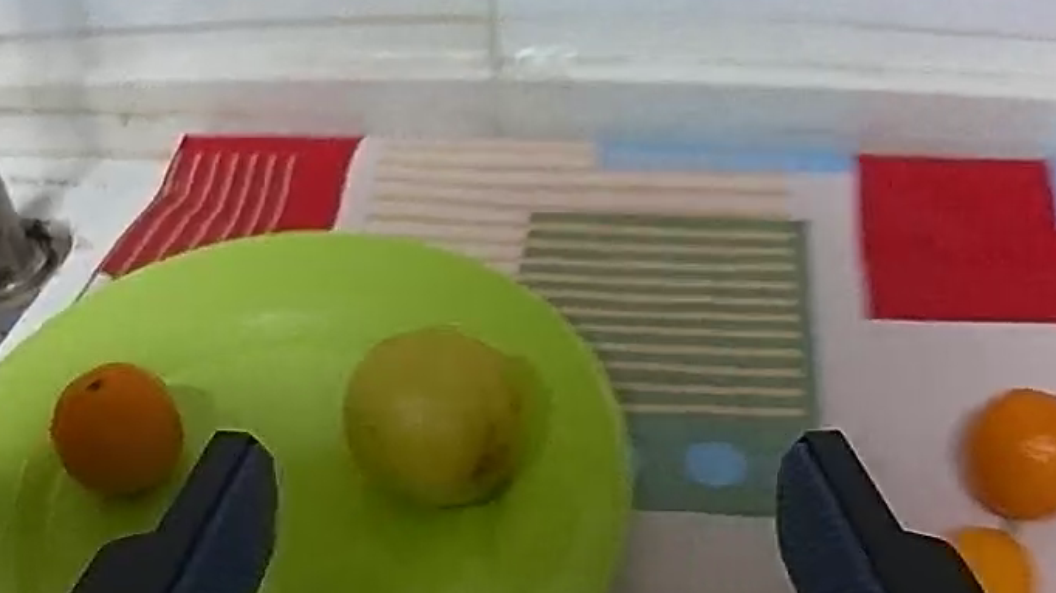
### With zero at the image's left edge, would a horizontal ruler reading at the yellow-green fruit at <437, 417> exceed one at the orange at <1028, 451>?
no

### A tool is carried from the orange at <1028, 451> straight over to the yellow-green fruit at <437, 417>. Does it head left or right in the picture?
left

